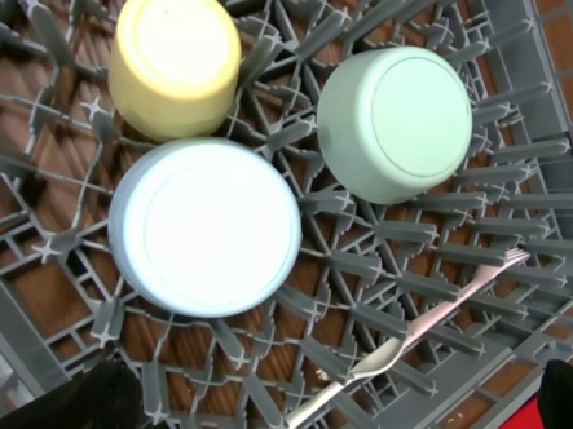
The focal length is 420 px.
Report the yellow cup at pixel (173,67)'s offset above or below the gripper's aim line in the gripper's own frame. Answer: Up 5.4 centimetres
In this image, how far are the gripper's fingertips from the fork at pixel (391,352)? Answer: 27.6 centimetres
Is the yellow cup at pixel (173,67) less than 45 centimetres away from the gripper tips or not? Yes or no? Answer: Yes
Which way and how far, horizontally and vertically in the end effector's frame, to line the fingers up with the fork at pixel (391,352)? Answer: Right 4.4 centimetres, down 17.7 centimetres
